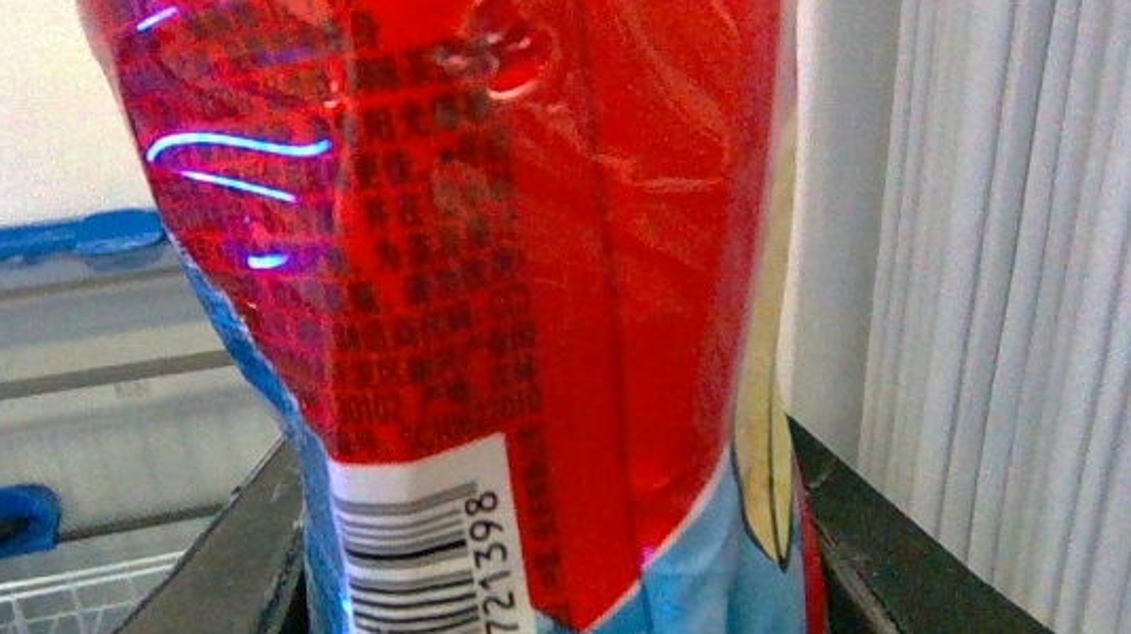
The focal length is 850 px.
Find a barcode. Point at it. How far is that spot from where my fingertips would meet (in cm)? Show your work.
Where the fingertips would meet: at (533, 395), depth ≈ 10.0 cm
Barcode: at (440, 618), depth ≈ 6.3 cm
Forward = object depth - fingertip depth = 6.3 - 10.0 = -3.7 cm
Right of the fingertips ≈ -1.0 cm
Down from the fingertips ≈ 0.8 cm
Distance = √(forward² + right² + down²) = √((-3.7)² + (-1.0)² + 0.8²) = 3.9 cm
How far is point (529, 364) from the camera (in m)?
0.063
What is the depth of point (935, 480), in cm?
69.8
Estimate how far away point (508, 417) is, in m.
0.063
